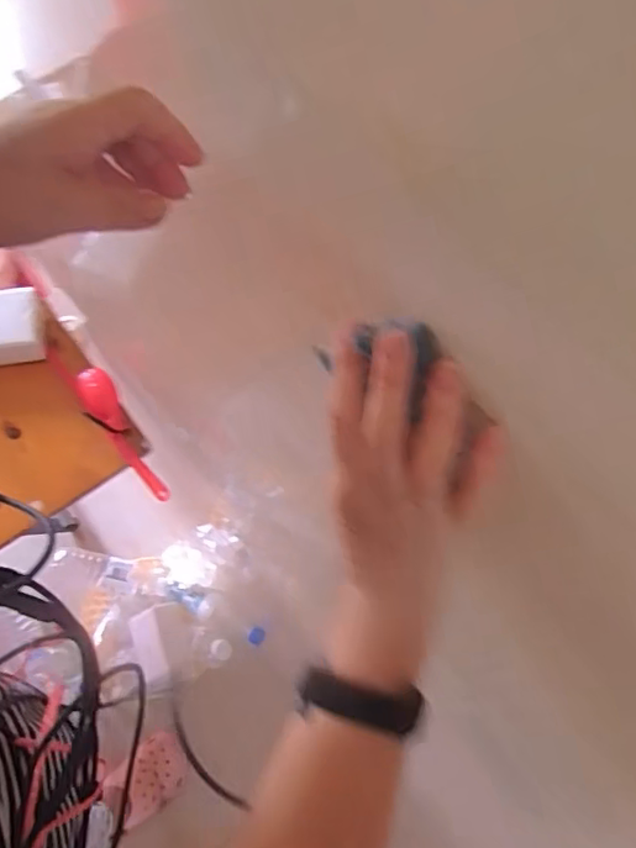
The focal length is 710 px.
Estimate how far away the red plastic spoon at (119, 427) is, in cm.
95.2
